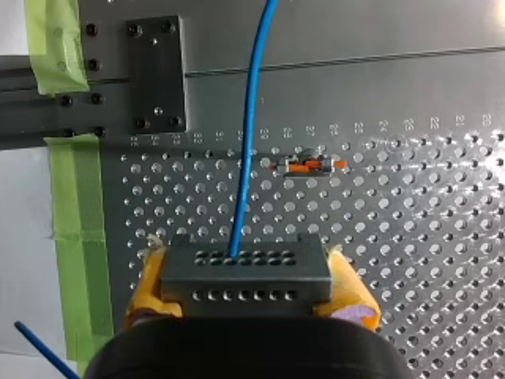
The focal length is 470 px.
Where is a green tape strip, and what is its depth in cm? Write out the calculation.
Pixel: (54, 21)
Edges: (28, 49), (79, 43)
Span in the image = sqrt((79 - 28)^2 + (49 - 43)^2) = 51 px
True span: about 4.6 cm
Depth = focal length * true span / span in the image = 470 * 4.6 / 51 = 42.4 cm
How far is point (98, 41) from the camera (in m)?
0.428
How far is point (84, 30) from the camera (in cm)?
42.9
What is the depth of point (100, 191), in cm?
44.3
